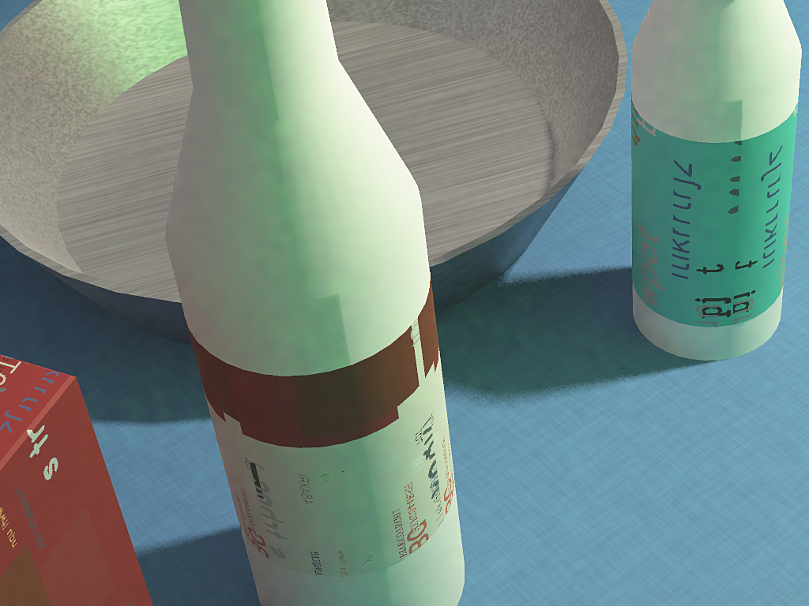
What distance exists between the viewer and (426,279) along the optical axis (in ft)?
1.283

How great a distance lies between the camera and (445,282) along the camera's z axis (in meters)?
0.527

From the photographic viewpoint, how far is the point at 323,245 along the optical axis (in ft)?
1.176

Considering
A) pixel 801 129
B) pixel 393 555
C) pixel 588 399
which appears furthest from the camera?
pixel 801 129

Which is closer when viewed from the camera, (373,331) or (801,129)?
(373,331)

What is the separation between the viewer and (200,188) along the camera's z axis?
0.360m

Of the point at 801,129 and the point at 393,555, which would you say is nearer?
the point at 393,555

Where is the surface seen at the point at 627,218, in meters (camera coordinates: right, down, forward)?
(0.078, -0.030, 0.581)

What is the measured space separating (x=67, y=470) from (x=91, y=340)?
0.742ft

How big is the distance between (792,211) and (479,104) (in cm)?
12.8

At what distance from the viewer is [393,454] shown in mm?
405

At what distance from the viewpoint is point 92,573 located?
0.359 metres

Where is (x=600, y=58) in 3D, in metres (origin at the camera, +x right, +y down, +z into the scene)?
(0.070, -0.087, 0.591)

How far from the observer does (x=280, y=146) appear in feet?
1.143

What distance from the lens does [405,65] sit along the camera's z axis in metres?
0.655

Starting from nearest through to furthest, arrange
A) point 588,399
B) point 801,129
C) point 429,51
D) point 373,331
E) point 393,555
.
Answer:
point 373,331 → point 393,555 → point 588,399 → point 801,129 → point 429,51

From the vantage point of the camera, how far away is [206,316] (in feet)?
1.234

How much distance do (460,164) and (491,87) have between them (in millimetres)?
48

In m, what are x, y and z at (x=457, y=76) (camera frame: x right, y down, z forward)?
(0.021, -0.088, 0.646)

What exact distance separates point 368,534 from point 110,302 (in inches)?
6.13

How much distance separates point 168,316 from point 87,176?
4.72 inches

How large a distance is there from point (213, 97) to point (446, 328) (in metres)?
0.217
